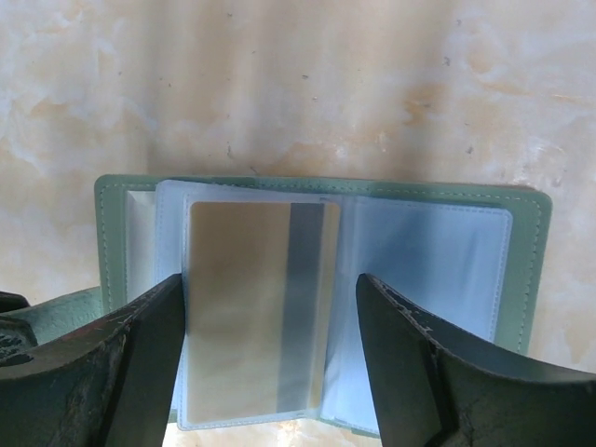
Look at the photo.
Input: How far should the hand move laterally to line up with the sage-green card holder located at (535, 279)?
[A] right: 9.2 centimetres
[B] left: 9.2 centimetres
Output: [A] right: 9.2 centimetres
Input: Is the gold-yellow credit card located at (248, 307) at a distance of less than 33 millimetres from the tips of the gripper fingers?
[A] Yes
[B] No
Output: [A] Yes
